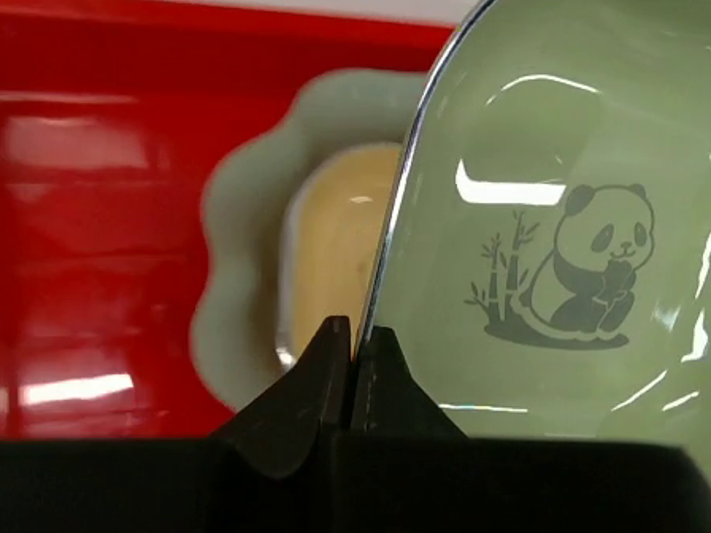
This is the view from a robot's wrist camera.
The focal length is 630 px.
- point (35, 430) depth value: 11.9 inches
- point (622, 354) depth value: 7.2 inches
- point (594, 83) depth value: 6.2 inches
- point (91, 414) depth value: 12.2 inches
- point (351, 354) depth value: 4.7 inches
